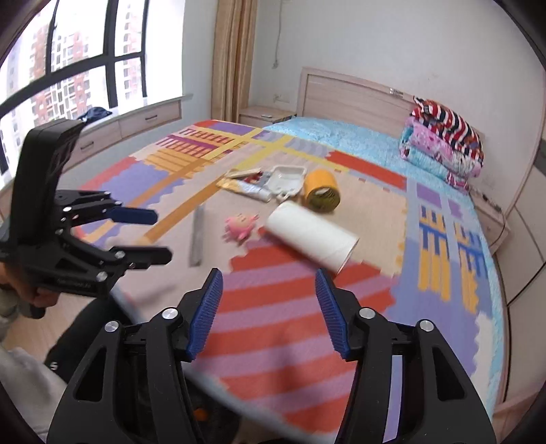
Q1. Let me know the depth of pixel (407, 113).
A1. approximately 134.2 centimeters

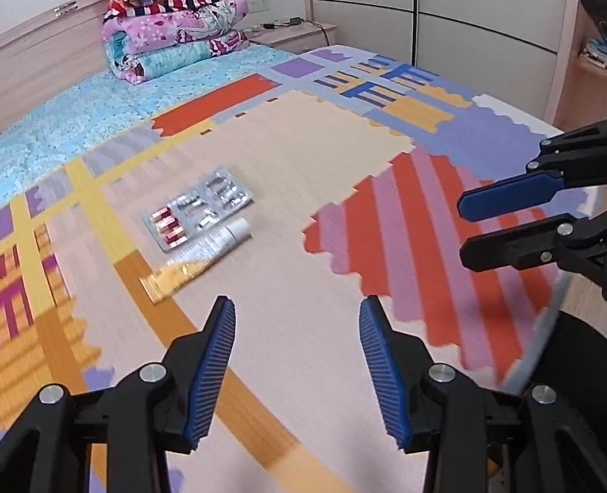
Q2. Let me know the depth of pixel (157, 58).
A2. approximately 127.4 centimeters

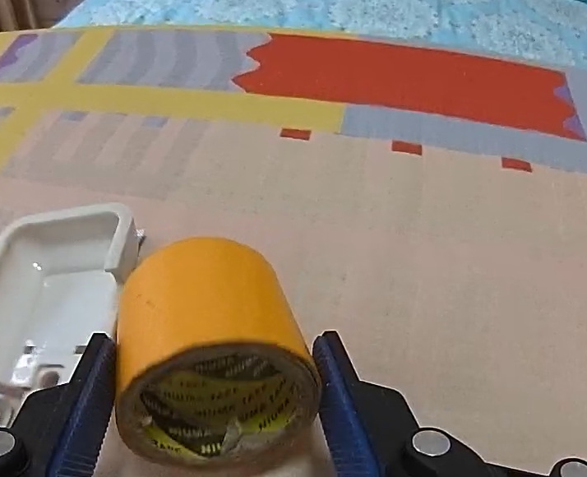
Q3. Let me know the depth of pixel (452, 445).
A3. approximately 7.9 centimeters

